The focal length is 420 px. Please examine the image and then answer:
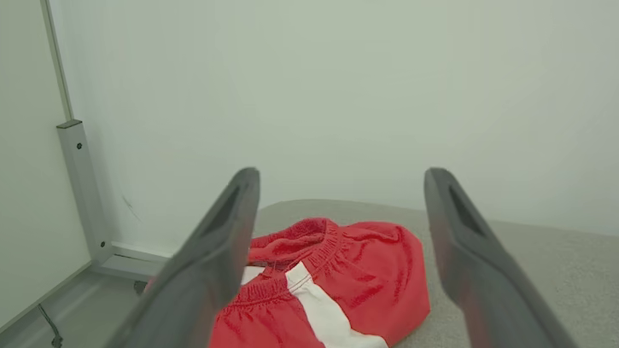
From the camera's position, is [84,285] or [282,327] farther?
[84,285]

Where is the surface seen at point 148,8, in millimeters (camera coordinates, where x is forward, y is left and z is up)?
(662, 257, 265)

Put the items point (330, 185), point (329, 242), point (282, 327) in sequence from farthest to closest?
point (330, 185)
point (329, 242)
point (282, 327)

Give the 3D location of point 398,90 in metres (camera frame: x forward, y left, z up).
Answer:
(0.587, -0.128, 0.120)

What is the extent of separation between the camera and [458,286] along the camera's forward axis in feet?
0.26

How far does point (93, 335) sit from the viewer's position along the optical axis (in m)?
0.78

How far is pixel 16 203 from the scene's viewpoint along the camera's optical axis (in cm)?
68.3

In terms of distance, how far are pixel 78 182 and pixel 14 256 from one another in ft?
0.49

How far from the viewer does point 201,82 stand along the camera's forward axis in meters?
0.69

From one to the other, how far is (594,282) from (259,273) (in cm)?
28.9

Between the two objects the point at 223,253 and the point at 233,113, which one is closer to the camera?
the point at 223,253

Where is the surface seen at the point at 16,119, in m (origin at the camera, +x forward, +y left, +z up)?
(0.660, 0.453, 0.085)

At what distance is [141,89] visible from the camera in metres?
0.73

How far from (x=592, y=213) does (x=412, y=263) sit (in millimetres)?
396

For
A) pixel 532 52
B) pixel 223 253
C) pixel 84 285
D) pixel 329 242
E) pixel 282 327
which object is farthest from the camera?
pixel 84 285

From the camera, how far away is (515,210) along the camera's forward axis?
601 mm

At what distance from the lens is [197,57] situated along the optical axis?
2.194 ft

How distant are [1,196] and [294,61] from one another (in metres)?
0.49

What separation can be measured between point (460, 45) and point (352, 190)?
0.28 m

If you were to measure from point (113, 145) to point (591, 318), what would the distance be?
30.55 inches

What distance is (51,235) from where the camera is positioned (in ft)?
2.47

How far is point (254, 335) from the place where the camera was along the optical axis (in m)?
0.30

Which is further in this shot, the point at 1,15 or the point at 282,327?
the point at 1,15
